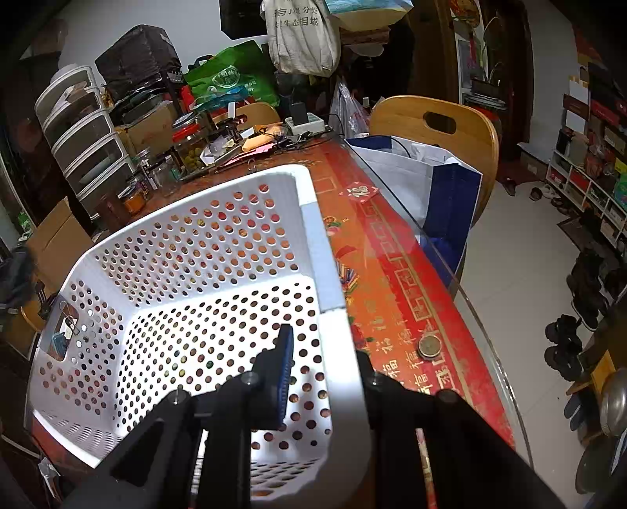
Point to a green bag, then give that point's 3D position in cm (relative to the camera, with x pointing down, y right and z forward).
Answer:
(231, 78), at (-87.2, -36.4, 80.4)

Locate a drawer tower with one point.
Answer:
[86,133]

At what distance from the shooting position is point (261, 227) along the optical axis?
8.31 inches

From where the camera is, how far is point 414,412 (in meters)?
0.07

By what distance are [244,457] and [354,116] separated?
90.1 cm

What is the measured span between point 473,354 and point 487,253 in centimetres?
131.6

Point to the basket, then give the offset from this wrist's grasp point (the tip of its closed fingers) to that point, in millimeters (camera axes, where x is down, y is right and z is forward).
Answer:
(310, 204), offset (-73, -2, 5)

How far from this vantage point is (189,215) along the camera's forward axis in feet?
0.63

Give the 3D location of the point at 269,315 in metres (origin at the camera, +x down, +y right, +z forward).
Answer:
(0.045, -0.040, 0.226)

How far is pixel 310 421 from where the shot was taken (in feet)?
0.53

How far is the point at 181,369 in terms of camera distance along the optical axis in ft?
0.66

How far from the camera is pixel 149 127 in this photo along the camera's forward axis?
77.4 centimetres

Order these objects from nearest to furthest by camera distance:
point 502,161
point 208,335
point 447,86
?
1. point 208,335
2. point 447,86
3. point 502,161

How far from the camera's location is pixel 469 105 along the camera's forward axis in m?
1.27

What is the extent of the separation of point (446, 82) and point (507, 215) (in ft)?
3.71

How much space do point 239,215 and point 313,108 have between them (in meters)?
0.97

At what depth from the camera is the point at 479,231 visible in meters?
1.25

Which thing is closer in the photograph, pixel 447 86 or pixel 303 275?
pixel 303 275

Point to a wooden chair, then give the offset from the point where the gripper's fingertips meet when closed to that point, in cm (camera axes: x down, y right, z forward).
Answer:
(435, 121), offset (-44.8, 34.8, 38.6)

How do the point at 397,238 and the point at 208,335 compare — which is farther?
the point at 397,238

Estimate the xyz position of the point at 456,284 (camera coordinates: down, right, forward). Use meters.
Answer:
(0.017, 0.154, 0.220)

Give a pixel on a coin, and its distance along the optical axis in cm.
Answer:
[429, 347], 18.4 cm
